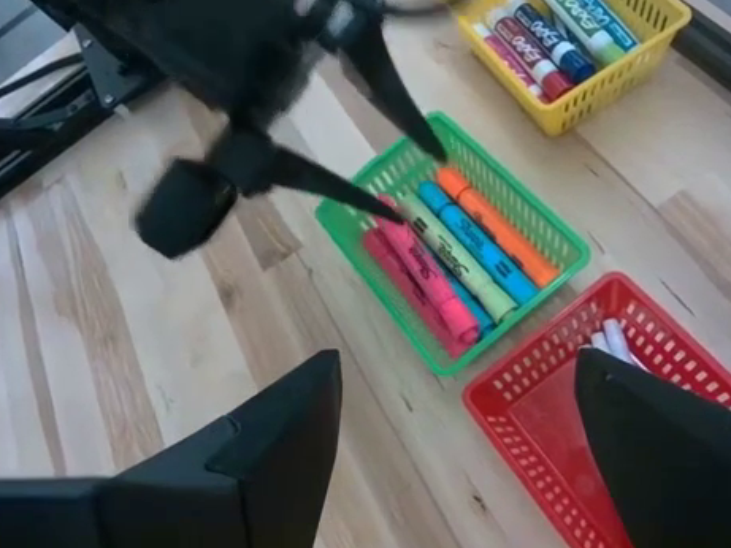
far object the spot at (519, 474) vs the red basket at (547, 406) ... the red basket at (547, 406)
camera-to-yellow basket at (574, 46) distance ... 36 cm
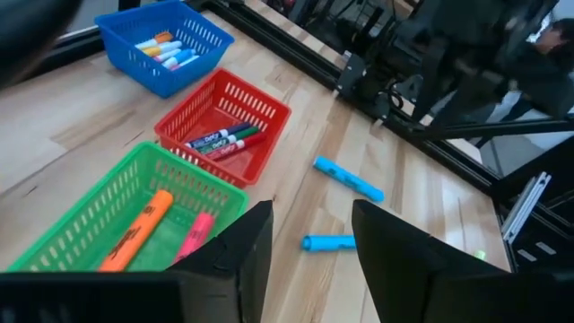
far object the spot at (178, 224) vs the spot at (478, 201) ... the spot at (478, 201)
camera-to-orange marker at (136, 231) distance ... 25 cm
